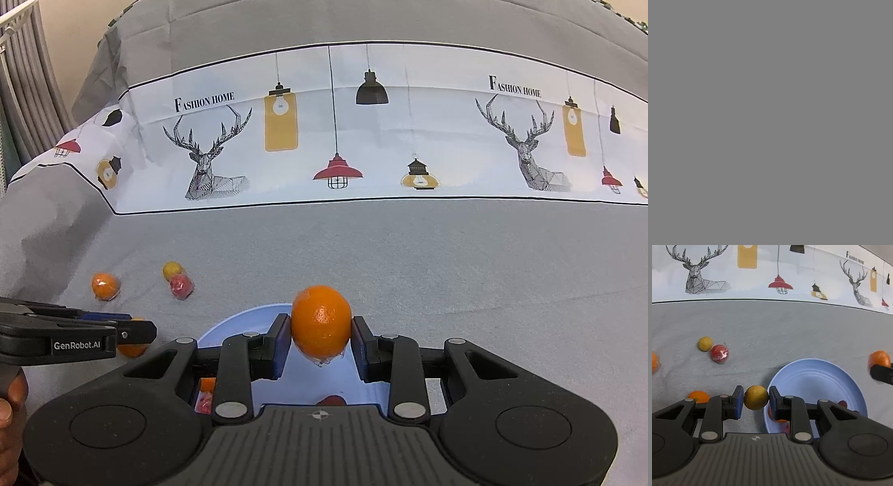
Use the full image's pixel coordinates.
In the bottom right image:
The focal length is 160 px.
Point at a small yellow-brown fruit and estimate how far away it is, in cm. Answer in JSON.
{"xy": [756, 397], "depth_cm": 14.0}
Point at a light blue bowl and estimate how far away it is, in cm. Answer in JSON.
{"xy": [815, 379], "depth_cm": 28.0}
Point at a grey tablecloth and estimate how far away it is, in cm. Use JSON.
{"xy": [783, 328], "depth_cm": 35.8}
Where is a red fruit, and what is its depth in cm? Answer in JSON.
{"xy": [719, 354], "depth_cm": 26.1}
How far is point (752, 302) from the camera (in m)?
0.40
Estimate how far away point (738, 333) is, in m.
0.33
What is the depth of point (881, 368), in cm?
14.8
